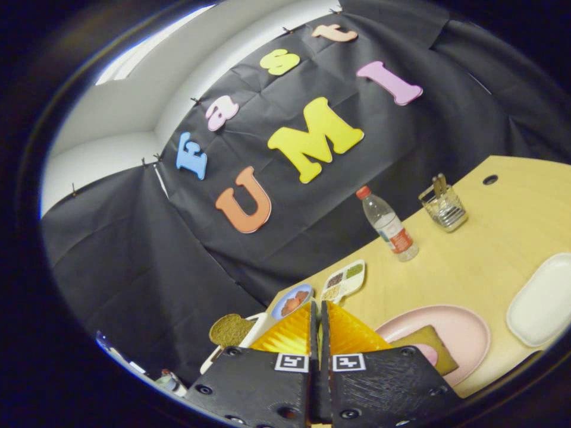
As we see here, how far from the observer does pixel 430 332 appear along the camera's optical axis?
15.7cm

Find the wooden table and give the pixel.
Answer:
(494, 238)

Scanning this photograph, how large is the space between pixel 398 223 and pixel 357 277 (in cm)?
21.7

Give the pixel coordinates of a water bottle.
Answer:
(390,226)

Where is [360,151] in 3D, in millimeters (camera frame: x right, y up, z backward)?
(297, 303, -712)

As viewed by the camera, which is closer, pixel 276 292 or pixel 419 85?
pixel 419 85

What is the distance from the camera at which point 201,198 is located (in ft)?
3.51

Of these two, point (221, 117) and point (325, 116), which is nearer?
point (325, 116)

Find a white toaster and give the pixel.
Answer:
(256,333)

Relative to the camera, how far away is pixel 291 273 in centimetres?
94.0

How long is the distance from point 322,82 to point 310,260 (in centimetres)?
99.0

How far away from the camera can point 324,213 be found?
82.4 centimetres

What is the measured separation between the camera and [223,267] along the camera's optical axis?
1.04 metres

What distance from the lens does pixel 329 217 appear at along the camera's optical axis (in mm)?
820

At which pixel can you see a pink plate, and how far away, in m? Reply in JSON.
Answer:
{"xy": [464, 327], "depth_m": 0.117}

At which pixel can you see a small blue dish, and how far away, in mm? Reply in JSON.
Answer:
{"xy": [292, 301], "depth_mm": 628}

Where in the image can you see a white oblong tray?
(551, 297)

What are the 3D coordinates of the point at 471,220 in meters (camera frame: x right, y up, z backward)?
(0.437, -0.017, -0.295)

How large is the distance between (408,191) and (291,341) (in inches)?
31.16

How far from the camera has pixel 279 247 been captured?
0.94 metres

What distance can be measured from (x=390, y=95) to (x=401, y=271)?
0.81 metres

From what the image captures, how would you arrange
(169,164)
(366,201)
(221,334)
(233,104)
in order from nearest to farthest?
(221,334) < (366,201) < (233,104) < (169,164)

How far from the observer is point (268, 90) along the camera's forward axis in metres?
0.79
